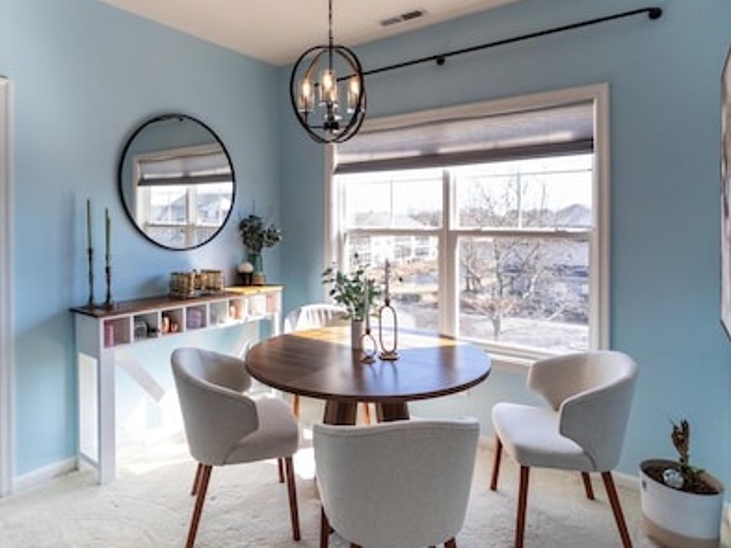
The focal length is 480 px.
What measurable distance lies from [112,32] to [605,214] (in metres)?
3.04

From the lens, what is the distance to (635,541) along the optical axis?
226cm

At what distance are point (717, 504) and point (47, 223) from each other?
3.38m

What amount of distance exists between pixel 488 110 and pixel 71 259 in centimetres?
264

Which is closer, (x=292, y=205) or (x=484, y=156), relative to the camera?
(x=484, y=156)

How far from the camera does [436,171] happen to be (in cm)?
332

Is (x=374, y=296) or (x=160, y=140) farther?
(x=160, y=140)

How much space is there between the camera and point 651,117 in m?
2.52

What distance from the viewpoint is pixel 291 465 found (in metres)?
2.18

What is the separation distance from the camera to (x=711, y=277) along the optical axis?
246cm

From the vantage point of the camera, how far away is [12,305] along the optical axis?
2.37 m

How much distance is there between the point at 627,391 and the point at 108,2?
11.1ft

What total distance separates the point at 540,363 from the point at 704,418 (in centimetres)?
80

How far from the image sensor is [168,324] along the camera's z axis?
2.92m

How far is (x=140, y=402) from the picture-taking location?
9.99ft

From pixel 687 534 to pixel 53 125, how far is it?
3.57 meters

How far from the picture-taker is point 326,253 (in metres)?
3.77

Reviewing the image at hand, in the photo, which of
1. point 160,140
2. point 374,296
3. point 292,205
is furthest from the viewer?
point 292,205

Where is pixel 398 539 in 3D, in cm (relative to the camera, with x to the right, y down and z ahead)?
(9, 83, 159)

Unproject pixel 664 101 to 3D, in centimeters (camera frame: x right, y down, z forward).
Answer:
(149, -89, 249)

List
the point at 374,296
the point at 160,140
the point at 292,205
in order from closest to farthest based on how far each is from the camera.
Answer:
the point at 374,296
the point at 160,140
the point at 292,205

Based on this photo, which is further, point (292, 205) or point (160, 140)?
point (292, 205)

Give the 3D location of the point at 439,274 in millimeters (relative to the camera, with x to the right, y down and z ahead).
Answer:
(484, -17, 3320)
